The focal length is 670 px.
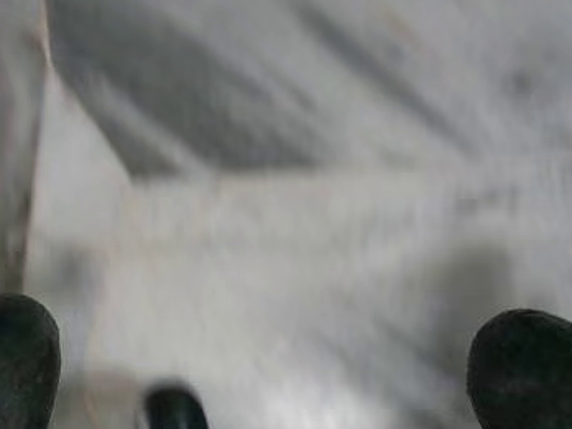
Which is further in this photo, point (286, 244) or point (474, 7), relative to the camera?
point (474, 7)

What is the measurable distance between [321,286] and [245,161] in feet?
0.480

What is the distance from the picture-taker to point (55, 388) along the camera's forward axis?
9.8 cm

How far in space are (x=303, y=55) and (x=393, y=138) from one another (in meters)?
0.128

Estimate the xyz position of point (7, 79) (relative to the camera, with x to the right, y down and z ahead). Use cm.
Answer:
(-28.0, -13.6, 66.2)

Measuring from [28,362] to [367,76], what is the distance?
2.185 feet

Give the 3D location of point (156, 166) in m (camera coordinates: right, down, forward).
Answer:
(-0.128, -0.047, 0.664)

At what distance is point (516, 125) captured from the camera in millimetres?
733

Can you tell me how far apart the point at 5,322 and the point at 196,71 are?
63.0cm

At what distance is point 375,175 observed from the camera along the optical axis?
0.696 metres

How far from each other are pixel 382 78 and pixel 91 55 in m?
0.300

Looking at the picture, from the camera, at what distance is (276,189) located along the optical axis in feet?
2.223

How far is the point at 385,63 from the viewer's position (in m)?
0.725

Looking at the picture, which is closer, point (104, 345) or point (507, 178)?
point (104, 345)

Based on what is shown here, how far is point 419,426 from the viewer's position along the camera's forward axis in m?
0.649

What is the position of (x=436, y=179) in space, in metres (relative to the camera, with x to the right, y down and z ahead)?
(0.153, -0.033, 0.706)

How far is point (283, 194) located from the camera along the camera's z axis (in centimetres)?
67.7

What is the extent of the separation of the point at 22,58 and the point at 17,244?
0.626ft

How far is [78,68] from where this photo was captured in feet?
2.212

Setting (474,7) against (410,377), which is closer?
(410,377)

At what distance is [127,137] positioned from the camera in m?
0.666
